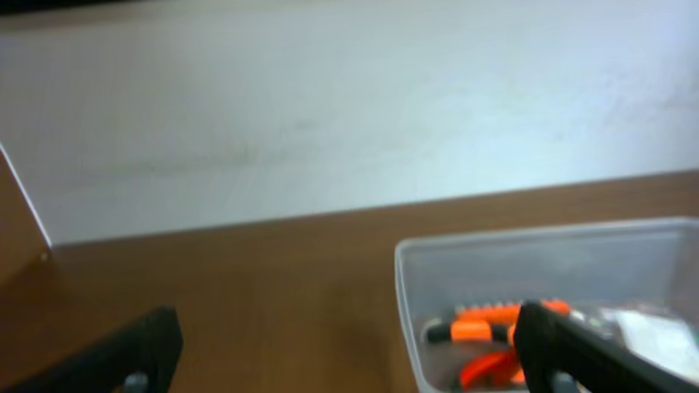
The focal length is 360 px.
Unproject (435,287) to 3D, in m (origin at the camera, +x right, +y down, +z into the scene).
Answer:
(0.094, 0.101, 0.396)

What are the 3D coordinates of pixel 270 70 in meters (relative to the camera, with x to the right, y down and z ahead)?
(-0.131, -0.206, 0.577)

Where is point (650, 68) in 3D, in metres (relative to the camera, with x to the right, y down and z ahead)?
(0.515, -0.221, 0.603)

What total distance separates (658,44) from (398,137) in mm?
458

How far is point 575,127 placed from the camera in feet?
2.091

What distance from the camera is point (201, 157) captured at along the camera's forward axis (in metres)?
0.626

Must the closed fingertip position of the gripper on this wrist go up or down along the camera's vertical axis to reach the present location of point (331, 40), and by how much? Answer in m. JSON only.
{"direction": "up", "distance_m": 0.283}

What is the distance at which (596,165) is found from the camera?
26.28 inches

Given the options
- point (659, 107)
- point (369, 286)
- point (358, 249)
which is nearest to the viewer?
point (369, 286)

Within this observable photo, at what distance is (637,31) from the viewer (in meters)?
0.579

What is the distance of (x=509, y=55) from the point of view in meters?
0.585

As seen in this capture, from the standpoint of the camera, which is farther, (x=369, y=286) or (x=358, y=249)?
(x=358, y=249)

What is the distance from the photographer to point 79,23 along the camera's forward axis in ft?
1.764

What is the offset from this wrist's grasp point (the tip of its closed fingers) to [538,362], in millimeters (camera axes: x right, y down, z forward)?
(46, 6, -11)

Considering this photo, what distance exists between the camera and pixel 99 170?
2.055ft

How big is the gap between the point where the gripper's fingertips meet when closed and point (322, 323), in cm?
34.7

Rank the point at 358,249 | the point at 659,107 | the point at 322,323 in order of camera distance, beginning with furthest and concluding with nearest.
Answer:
the point at 659,107, the point at 358,249, the point at 322,323

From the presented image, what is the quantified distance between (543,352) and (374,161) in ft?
1.876

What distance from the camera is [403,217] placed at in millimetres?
630

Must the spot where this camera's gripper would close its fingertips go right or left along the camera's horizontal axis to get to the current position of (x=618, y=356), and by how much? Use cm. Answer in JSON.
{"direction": "right", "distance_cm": 5.0}

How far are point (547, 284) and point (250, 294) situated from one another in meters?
0.371

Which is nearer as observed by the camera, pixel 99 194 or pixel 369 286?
pixel 369 286

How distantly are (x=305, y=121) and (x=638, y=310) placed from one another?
1.711ft

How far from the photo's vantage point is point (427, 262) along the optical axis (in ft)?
1.250

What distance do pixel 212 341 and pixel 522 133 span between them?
0.595m

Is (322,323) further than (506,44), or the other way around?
(506,44)

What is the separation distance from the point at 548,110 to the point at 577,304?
1.194ft
